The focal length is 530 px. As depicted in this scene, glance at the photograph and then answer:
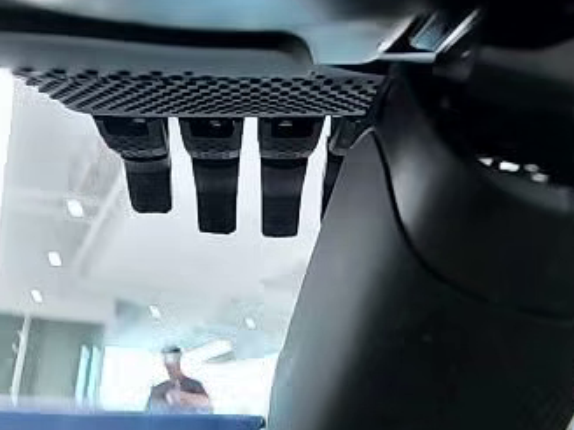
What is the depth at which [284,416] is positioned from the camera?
8.0cm

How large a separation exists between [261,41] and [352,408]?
0.048 meters

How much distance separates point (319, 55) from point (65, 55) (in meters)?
0.033

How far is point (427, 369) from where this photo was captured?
6.4cm

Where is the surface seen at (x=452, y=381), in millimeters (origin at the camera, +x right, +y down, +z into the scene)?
(19, 20, 64)

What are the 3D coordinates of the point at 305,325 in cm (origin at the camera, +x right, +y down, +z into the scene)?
(0.2, 1.6, 7.7)

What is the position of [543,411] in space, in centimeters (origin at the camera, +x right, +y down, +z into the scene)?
(3.0, 2.3, 6.4)

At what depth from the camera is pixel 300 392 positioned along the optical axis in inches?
2.99

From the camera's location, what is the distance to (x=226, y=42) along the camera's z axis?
0.063 metres

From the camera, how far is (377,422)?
0.069 meters

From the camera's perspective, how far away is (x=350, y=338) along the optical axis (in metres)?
0.067

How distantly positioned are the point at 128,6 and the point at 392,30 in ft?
0.097

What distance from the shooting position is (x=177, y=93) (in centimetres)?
8.5

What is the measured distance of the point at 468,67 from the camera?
0.182 feet

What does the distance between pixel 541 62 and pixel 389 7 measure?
0.016 meters

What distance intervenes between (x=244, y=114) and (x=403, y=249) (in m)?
0.051

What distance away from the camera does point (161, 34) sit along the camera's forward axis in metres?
0.061
